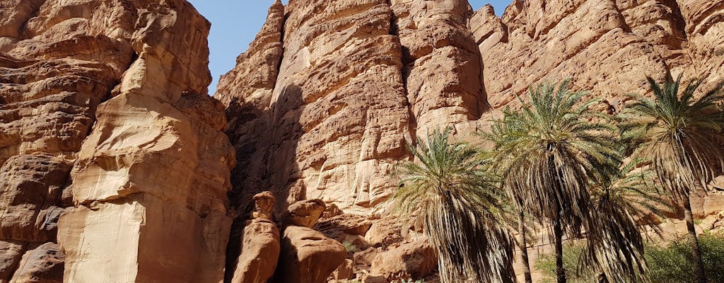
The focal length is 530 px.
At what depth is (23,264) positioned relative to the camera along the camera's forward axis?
22859 millimetres

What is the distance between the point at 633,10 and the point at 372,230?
20.8 m

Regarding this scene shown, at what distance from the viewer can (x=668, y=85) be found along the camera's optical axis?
21.2 metres

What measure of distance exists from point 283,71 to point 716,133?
3599 centimetres

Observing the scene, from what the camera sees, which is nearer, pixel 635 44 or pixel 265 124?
pixel 635 44

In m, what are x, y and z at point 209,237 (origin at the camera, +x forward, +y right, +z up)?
(25.22, -7.20, -4.53)

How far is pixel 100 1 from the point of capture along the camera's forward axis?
4216 cm

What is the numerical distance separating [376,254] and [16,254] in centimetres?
1691

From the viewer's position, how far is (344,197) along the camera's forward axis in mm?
34688

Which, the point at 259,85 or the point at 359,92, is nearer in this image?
the point at 359,92

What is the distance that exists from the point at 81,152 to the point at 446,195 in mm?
18273

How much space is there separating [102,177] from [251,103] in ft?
86.0

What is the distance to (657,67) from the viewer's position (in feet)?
92.4

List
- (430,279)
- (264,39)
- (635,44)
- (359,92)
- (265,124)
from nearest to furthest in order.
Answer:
(430,279) < (635,44) < (359,92) < (265,124) < (264,39)

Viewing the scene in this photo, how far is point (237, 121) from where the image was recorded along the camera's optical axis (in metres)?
49.5

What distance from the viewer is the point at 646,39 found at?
3006 centimetres

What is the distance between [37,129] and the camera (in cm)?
2772

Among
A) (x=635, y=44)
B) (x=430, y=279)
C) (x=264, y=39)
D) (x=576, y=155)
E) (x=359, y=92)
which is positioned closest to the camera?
(x=576, y=155)

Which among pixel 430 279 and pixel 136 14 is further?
pixel 136 14

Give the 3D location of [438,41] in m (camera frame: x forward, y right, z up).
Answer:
(40.94, 5.89, 7.68)

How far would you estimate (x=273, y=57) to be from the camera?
5328cm

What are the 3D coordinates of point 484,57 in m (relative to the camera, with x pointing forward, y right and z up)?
(41.59, 9.56, 6.53)

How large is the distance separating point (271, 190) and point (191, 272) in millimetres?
15891
